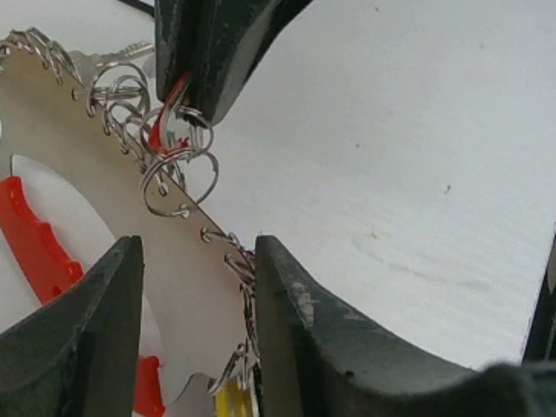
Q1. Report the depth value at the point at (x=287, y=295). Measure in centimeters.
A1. 10.5 cm.

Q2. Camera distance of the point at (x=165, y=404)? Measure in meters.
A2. 0.199 m.

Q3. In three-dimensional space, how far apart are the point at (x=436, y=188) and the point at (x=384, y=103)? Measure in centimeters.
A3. 4.7 cm.

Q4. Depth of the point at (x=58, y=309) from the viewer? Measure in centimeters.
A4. 9.6 cm.

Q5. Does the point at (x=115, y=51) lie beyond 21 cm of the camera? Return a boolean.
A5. True

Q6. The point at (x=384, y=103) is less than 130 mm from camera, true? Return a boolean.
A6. False

